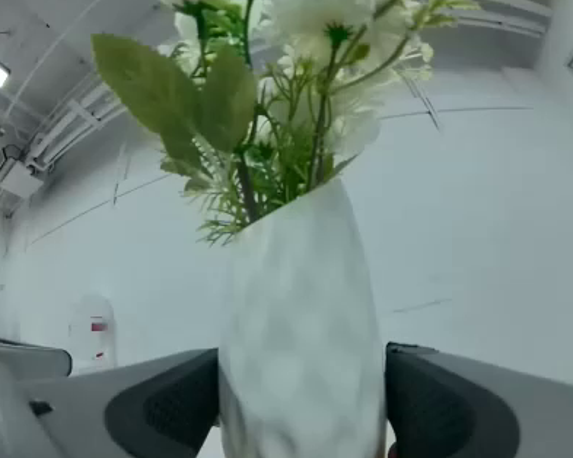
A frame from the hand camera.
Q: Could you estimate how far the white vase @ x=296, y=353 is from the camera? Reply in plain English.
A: About 0.07 m from the camera.
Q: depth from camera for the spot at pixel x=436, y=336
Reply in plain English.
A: Approximately 0.93 m.
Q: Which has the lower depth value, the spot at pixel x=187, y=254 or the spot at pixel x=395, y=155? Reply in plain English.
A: The spot at pixel x=395, y=155.
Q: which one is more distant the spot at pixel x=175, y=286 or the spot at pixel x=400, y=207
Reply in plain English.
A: The more distant is the spot at pixel x=175, y=286.
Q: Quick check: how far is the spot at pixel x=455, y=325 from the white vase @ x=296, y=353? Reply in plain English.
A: Looks like 1.32 m.
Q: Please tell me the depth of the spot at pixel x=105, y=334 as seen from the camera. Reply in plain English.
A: 1.54 m, roughly.
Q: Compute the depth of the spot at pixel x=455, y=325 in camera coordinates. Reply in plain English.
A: 0.92 m or so.
